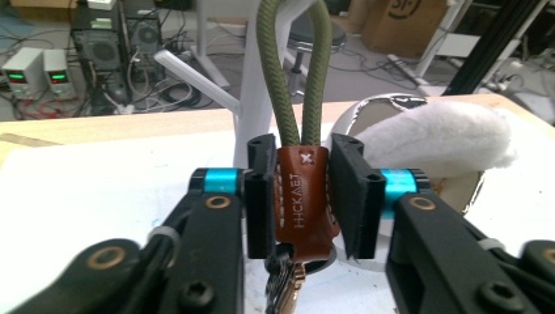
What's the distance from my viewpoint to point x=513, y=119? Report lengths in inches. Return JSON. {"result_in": 21.3}
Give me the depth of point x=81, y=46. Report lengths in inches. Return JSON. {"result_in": 45.5}
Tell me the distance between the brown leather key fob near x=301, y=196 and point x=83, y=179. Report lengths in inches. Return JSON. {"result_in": 10.3}
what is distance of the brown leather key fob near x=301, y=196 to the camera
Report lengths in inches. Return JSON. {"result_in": 3.8}
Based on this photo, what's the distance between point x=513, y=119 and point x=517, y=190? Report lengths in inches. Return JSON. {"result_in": 9.3}
